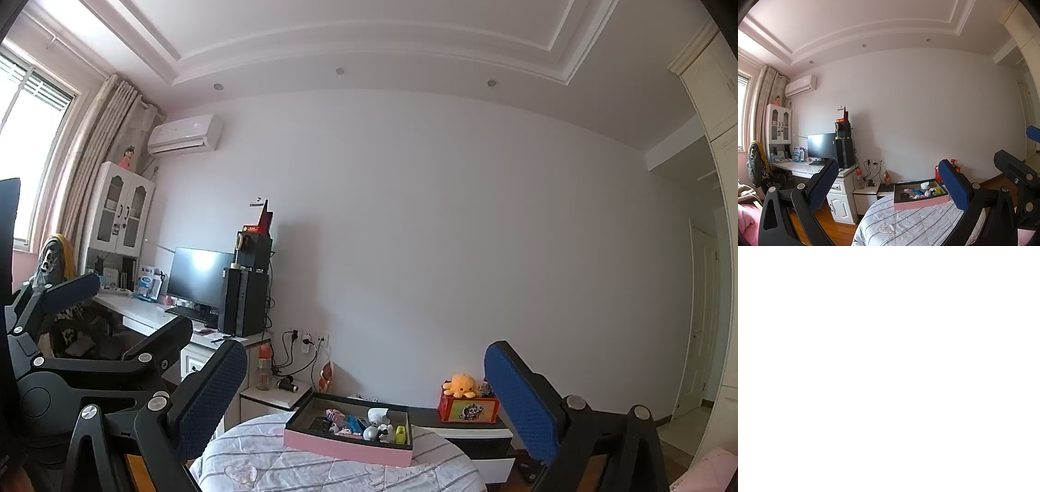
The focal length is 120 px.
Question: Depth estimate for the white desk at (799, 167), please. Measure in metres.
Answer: 1.20 metres

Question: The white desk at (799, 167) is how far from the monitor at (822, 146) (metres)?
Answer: 0.49 metres

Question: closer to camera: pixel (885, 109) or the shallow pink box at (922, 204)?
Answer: the shallow pink box at (922, 204)

